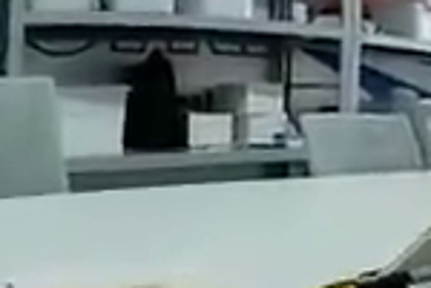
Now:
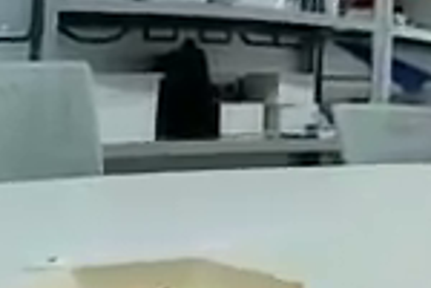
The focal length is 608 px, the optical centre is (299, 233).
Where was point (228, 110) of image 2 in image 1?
[196, 121]
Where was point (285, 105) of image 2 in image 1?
[254, 114]
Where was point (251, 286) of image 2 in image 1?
out of view
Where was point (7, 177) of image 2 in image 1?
out of view
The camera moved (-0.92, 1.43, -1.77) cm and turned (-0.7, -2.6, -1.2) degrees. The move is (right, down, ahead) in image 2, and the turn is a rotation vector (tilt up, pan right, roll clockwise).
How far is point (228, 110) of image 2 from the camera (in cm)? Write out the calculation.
Match in image 1: (196, 121)
Lens distortion: small
Without the rotation = (196, 121) rotated by (0.7, 2.6, 1.2) degrees = (226, 112)
Parallax in x = 226 - 228 = -2 px, too small to triangulate
Depth ≈ 273.3 cm
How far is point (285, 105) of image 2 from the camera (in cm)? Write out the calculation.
Match in image 1: (254, 114)
Lens distortion: small
Without the rotation = (254, 114) rotated by (0.7, 2.6, 1.2) degrees = (284, 106)
Parallax in x = 284 - 285 = -1 px, too small to triangulate
Depth ≈ 277.3 cm
